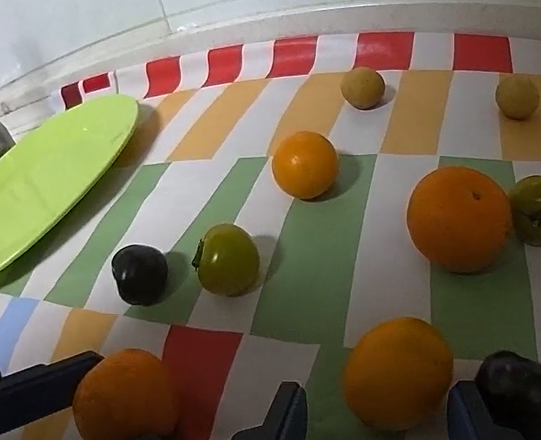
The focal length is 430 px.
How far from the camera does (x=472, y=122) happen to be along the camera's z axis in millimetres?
224

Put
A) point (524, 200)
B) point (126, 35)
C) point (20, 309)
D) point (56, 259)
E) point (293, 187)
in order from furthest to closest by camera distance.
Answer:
1. point (126, 35)
2. point (56, 259)
3. point (20, 309)
4. point (293, 187)
5. point (524, 200)

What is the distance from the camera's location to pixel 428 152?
0.700 feet

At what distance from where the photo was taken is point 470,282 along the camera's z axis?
0.149 meters

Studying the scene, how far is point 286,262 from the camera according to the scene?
185mm

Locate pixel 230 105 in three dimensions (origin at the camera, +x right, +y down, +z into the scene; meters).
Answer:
(-0.033, -0.086, 0.319)

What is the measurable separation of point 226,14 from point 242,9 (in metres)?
0.016

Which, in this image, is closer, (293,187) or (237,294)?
(237,294)

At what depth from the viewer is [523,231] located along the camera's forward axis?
0.145m

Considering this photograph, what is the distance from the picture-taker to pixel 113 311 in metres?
0.198

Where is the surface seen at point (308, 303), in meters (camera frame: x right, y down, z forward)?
(0.015, 0.032, 0.166)

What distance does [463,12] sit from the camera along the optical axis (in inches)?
10.88

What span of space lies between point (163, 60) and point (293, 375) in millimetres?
342

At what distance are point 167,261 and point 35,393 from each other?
0.096 metres

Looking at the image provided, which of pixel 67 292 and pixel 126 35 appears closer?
pixel 67 292

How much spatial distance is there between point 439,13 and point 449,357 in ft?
0.895

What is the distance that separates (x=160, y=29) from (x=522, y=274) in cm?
38.5

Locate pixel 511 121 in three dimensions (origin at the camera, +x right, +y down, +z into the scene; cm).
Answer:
(13.5, -6.2, 21.7)

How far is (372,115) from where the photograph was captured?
25.4 cm

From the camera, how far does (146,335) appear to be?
18.0 cm

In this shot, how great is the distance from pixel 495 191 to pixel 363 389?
0.086m

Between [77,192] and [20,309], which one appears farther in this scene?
[77,192]

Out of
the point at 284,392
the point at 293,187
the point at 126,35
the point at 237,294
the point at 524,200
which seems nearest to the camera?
the point at 284,392
